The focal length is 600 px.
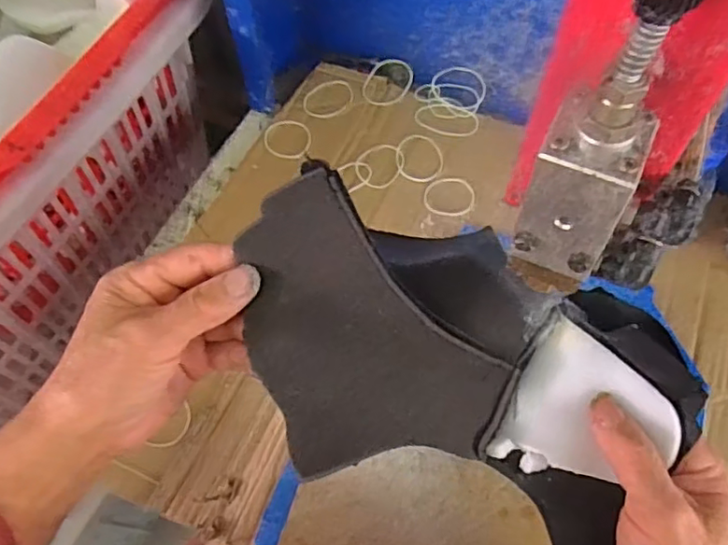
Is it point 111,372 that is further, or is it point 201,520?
point 201,520

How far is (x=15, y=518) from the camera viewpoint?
0.976 ft

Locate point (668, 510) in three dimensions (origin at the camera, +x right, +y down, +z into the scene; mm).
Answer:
(133, 104, 254)

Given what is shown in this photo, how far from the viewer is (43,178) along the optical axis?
51.4cm

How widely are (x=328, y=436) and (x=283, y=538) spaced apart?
183 millimetres

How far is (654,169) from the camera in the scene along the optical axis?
0.228 metres

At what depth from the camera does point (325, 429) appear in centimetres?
29.6

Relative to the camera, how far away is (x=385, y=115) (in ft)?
2.120

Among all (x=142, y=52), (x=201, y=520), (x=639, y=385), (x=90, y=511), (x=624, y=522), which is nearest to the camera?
(x=624, y=522)

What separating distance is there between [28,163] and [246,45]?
0.750 ft

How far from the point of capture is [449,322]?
30.7 centimetres

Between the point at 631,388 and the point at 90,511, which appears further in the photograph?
the point at 90,511

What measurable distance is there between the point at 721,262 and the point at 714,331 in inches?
3.15

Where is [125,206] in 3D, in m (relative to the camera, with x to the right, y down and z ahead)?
(-0.265, -0.073, 0.687)

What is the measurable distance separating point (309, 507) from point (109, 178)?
15.81 inches

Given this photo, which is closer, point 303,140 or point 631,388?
point 631,388

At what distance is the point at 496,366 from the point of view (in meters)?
0.298

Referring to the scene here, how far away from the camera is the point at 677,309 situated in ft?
1.728

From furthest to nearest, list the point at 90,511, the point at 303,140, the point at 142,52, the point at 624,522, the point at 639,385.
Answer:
1. the point at 90,511
2. the point at 303,140
3. the point at 142,52
4. the point at 639,385
5. the point at 624,522

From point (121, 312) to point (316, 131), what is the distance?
0.380m

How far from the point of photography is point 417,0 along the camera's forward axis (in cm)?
58.1

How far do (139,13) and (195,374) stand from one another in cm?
38.0

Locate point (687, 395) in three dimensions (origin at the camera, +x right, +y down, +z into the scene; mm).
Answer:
(156, 59, 283)
